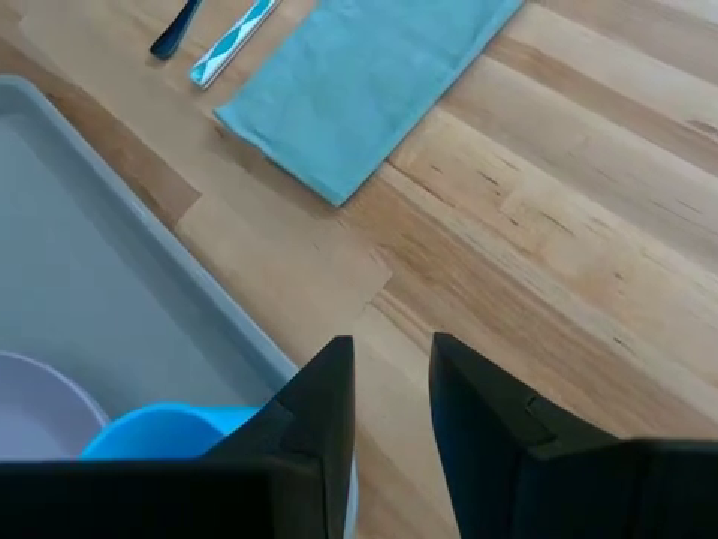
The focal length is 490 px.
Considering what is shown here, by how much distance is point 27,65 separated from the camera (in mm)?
397

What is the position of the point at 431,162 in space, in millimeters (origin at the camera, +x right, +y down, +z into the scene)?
(42, -63, 284)

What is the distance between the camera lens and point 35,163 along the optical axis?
0.36 meters

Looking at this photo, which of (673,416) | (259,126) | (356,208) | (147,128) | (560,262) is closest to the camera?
(673,416)

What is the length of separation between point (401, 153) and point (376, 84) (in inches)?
1.99

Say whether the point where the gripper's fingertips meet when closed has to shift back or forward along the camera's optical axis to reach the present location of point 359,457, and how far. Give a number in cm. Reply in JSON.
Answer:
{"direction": "forward", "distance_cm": 13.7}

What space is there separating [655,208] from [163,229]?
276 mm

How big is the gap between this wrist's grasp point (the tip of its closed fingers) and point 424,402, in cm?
14.8

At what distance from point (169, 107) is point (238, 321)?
18.2 cm

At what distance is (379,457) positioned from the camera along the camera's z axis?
0.24m

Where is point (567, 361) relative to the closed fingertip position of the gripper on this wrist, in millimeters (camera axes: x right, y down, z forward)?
(94, 26, 127)

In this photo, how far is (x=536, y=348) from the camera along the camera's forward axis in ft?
0.79

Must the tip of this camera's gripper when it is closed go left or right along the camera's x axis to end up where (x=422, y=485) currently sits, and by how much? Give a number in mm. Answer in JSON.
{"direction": "right", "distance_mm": 24}

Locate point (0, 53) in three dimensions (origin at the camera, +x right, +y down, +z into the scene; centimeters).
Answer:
(-31.6, -19.0, 41.0)

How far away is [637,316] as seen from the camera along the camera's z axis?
0.771ft

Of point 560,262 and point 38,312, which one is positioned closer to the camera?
point 560,262

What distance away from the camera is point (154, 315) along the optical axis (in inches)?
11.67

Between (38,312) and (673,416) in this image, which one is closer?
(673,416)

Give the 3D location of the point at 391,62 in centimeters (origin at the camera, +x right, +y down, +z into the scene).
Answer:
(2.0, -13.1, 30.4)

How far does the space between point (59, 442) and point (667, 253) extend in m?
0.36

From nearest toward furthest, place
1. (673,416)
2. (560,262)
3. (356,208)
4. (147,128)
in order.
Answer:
(673,416), (560,262), (356,208), (147,128)

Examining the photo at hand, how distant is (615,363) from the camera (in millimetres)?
231

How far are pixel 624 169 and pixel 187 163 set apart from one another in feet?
0.88

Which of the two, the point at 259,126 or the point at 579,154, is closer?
the point at 579,154

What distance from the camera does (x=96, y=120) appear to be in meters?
0.36

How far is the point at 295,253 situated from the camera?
0.943ft

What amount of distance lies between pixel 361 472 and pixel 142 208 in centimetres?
20.9
